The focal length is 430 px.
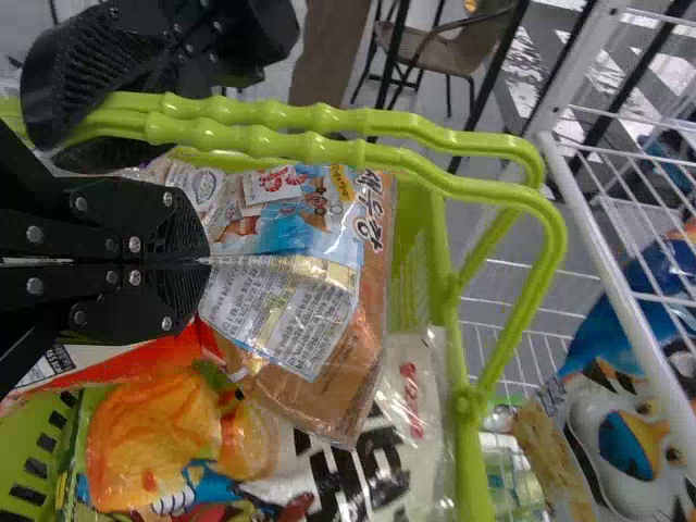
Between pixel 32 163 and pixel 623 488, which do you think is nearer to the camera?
pixel 32 163

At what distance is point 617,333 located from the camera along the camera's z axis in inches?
15.23

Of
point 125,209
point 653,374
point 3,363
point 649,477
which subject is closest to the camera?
point 3,363

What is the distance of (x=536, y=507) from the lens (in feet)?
2.010

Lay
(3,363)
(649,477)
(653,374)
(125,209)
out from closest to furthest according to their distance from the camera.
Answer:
(3,363)
(125,209)
(653,374)
(649,477)

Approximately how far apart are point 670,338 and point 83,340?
0.403 metres

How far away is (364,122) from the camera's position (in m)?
0.169

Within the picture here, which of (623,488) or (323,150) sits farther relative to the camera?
(623,488)

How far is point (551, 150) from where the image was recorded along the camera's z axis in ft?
1.106

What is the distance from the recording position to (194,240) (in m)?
0.166

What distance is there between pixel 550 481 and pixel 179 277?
41.1 centimetres

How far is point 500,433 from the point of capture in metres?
0.676

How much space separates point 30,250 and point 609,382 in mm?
425

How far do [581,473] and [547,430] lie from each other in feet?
0.163

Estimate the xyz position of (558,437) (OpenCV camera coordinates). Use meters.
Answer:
(0.195, 0.170, 0.403)

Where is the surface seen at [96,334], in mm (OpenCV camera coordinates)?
(-70, 21, 116)

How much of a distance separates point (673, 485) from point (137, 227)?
395 mm

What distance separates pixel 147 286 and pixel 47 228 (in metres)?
0.043

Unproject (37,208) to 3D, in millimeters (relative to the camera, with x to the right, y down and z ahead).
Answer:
(-78, -13, 105)

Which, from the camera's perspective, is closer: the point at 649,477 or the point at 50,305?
the point at 50,305

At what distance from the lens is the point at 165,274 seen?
149 mm

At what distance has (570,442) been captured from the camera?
39.0 centimetres

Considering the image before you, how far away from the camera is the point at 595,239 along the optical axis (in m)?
0.265
